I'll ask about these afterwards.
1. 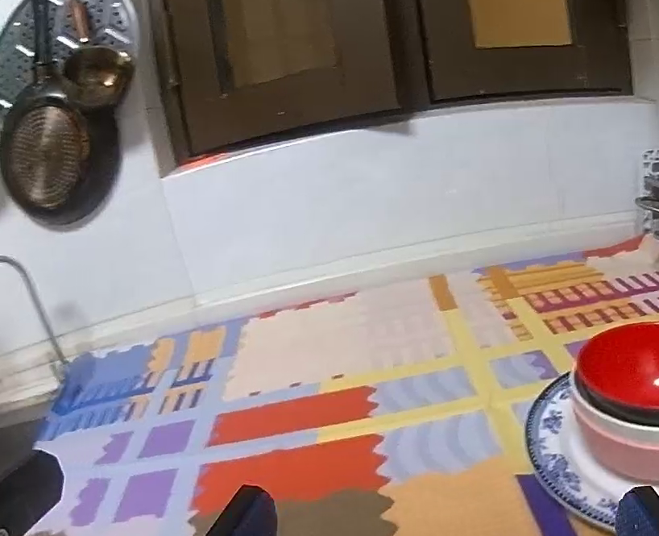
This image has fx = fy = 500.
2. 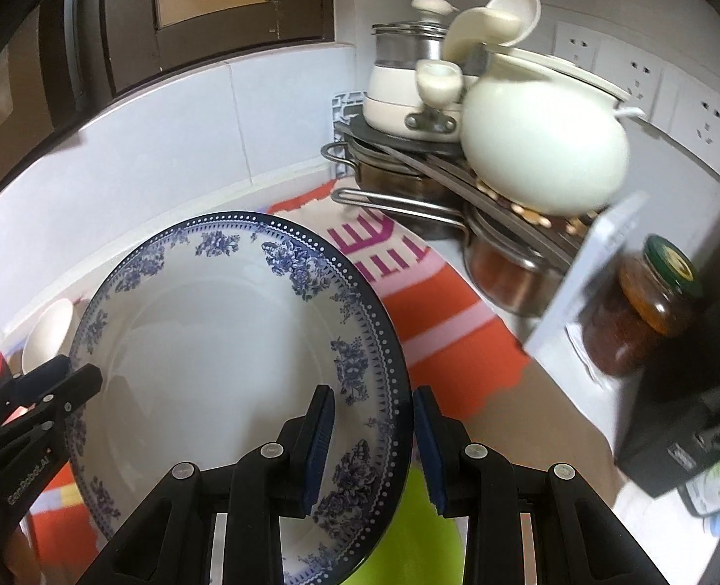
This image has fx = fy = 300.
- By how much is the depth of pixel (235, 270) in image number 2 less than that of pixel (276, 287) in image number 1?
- 57.9 centimetres
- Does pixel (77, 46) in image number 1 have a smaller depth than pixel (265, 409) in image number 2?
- no
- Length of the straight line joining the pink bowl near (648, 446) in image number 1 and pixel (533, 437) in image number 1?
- 10.9 centimetres
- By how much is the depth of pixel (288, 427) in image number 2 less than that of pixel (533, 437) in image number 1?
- 24.3 centimetres
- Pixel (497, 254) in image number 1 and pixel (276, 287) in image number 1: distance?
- 32.9 centimetres
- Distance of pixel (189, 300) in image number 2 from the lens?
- 15.5 centimetres
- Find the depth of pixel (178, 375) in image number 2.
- 14.1 centimetres
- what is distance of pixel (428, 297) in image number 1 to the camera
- 66.7 centimetres
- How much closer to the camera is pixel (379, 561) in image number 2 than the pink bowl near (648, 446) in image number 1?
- 7.7 centimetres
